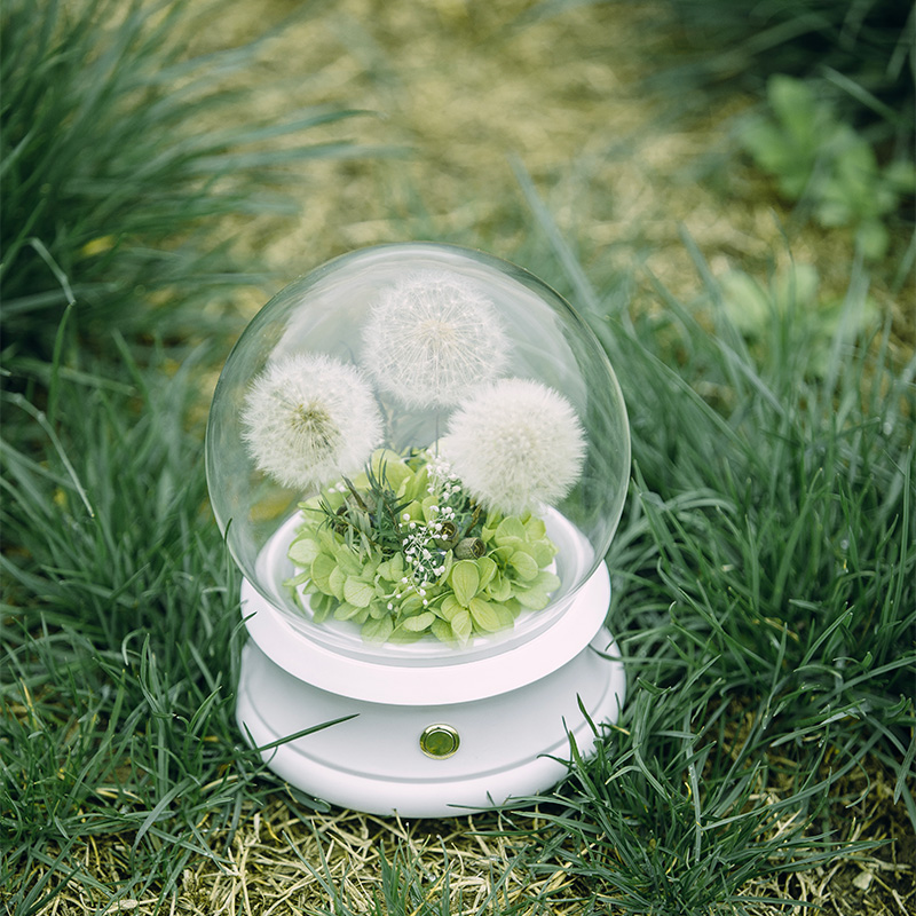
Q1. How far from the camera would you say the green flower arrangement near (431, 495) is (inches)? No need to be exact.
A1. The green flower arrangement near (431, 495) sits about 15 in away.

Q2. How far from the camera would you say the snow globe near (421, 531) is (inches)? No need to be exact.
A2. The snow globe near (421, 531) sits about 15 in away.

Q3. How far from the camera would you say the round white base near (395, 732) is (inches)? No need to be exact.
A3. The round white base near (395, 732) sits about 15 in away.

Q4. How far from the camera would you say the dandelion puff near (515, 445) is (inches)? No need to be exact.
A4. The dandelion puff near (515, 445) sits about 14 in away.

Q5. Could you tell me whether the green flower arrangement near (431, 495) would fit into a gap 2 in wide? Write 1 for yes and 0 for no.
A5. 0

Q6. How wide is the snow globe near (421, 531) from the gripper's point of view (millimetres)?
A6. About 101 mm, judging by the image.

